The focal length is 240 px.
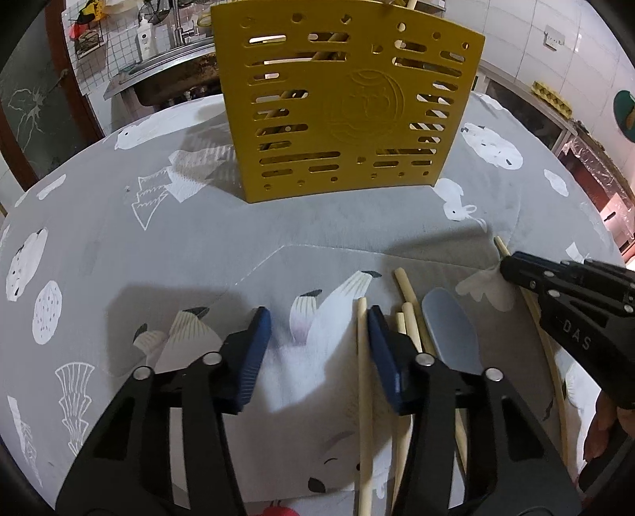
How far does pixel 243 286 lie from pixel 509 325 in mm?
169

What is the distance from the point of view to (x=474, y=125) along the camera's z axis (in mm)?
252

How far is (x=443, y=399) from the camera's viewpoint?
0.182ft

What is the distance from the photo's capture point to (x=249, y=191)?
0.508ft

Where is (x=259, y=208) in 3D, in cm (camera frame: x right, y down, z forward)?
(-3.9, -3.0, 15.9)

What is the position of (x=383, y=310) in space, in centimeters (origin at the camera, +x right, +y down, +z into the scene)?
(3.5, 3.0, 12.5)

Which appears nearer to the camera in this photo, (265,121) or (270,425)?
(270,425)

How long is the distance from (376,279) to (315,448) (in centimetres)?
9.5

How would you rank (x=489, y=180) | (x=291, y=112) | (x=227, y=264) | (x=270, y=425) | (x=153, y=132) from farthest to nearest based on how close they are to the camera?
(x=153, y=132) → (x=489, y=180) → (x=227, y=264) → (x=291, y=112) → (x=270, y=425)

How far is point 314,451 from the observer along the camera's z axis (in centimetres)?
8.6

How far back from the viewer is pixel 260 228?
0.15 metres

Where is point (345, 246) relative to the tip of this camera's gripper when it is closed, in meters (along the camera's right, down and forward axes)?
(0.017, -0.039, 0.015)

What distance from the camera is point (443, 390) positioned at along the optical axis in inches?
2.32

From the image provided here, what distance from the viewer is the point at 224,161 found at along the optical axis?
185 millimetres

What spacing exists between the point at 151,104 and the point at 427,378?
3.611 feet

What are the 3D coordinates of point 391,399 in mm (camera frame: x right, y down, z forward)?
(25, 49, 68)

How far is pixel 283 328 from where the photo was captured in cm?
11.9

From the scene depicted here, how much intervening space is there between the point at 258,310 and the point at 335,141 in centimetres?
10.4

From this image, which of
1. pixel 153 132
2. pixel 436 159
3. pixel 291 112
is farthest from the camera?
pixel 153 132

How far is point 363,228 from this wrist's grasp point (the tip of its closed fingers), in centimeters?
6.2

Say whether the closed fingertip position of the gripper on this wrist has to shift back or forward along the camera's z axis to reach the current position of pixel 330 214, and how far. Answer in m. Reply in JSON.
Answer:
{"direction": "forward", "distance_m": 0.028}

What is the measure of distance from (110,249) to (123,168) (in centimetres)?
10.8

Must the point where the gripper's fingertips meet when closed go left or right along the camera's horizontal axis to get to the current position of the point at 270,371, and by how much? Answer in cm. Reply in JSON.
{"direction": "left", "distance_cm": 2.2}

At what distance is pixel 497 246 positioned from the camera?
15.0 cm

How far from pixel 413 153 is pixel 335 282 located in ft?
0.34

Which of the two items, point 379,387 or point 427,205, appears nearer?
point 379,387
